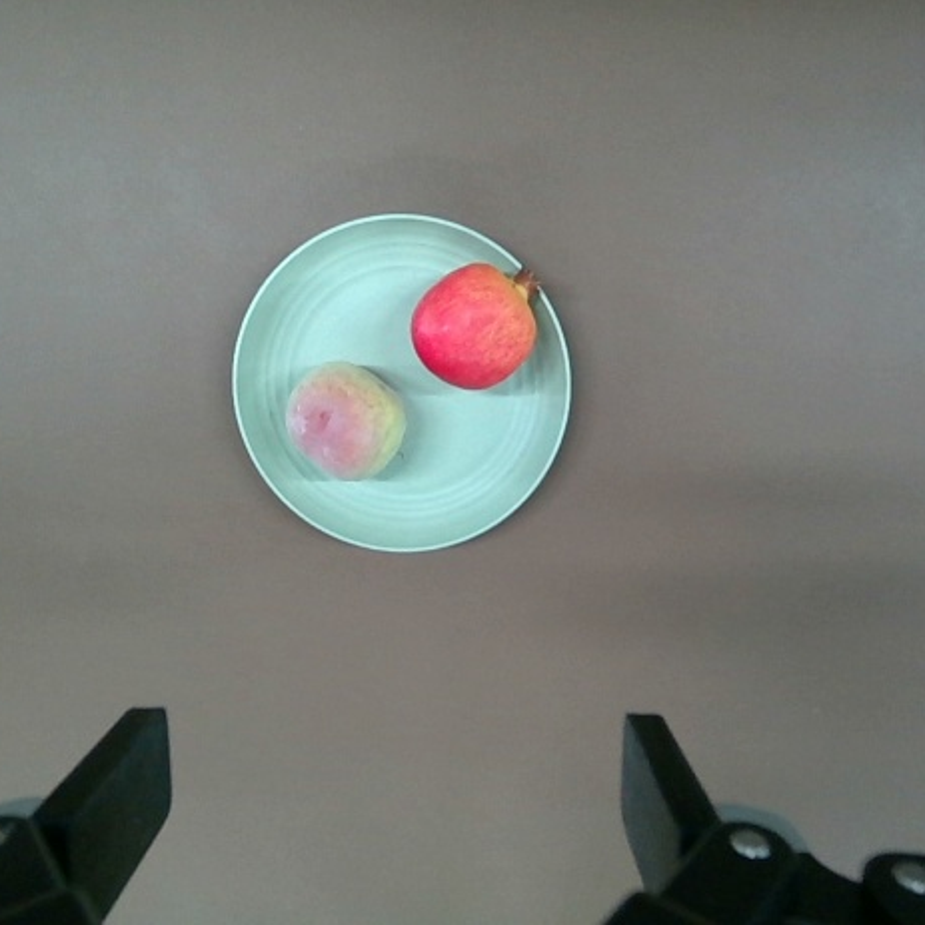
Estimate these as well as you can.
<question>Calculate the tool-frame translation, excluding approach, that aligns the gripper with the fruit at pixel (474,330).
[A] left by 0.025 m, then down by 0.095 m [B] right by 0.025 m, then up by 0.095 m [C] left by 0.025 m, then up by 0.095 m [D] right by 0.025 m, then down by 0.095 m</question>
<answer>[B] right by 0.025 m, then up by 0.095 m</answer>
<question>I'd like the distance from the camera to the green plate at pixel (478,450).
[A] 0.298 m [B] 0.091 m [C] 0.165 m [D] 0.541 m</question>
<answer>[D] 0.541 m</answer>
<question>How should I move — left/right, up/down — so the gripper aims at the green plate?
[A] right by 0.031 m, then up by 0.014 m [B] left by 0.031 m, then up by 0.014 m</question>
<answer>[A] right by 0.031 m, then up by 0.014 m</answer>
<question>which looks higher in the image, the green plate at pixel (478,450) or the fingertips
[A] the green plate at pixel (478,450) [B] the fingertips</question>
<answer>[A] the green plate at pixel (478,450)</answer>
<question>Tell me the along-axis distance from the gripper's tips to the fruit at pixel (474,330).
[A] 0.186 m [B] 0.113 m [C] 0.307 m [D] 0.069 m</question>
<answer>[C] 0.307 m</answer>
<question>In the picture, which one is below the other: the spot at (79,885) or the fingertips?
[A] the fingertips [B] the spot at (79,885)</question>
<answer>[B] the spot at (79,885)</answer>
